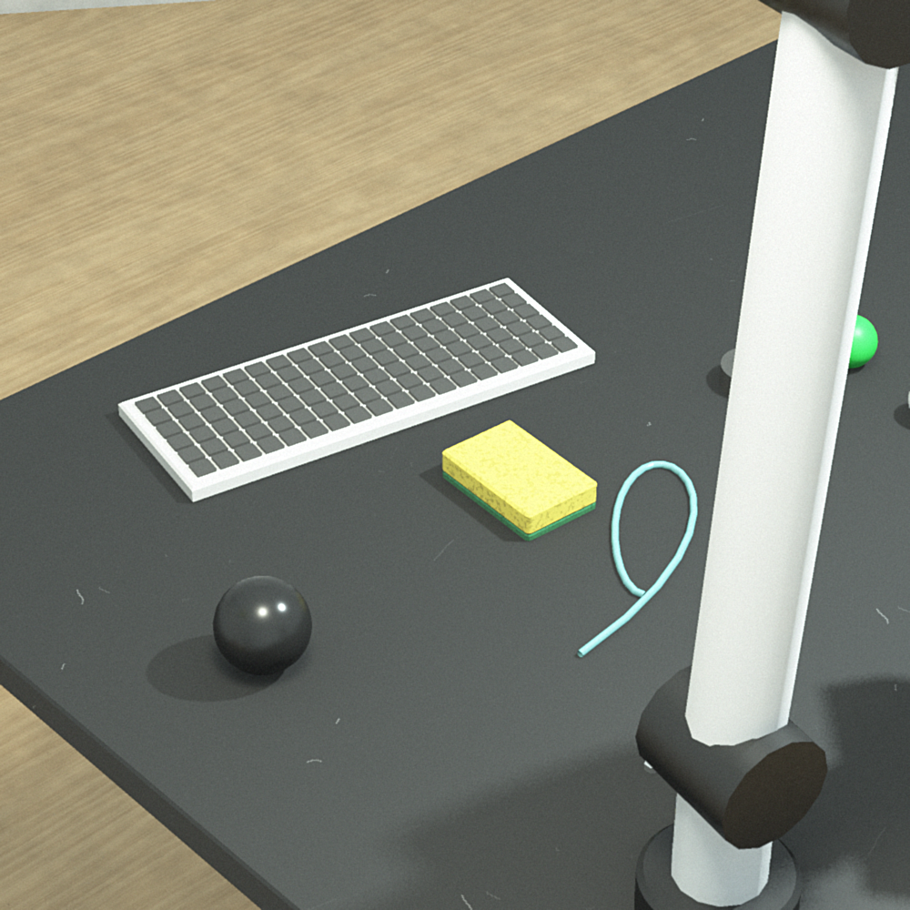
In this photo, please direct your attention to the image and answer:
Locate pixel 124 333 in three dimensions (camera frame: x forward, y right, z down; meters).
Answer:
(3.507, -0.488, -0.179)

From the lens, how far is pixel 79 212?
3.790 metres

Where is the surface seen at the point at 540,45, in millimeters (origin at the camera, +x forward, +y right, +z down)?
(4269, 154, -736)

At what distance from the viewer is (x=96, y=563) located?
170.8 cm

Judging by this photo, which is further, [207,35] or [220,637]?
[207,35]

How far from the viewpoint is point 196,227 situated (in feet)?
12.316

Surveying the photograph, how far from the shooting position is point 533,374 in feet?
6.182

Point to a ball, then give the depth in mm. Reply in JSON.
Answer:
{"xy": [262, 625], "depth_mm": 1569}

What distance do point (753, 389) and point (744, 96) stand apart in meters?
1.139

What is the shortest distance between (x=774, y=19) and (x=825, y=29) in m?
3.368

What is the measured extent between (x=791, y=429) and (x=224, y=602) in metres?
0.514

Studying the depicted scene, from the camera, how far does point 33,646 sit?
1635 millimetres

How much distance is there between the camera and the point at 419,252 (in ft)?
6.740

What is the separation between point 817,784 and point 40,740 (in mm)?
1615

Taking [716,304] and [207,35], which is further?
[207,35]

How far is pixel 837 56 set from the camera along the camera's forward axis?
42.76 inches

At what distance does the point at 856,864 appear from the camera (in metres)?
1.471

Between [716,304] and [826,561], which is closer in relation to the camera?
[826,561]
